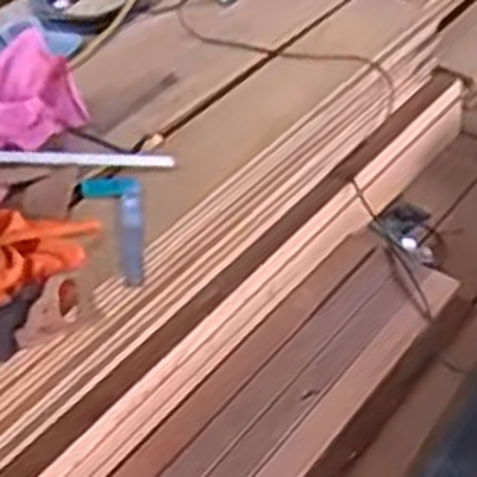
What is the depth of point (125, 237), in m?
1.728
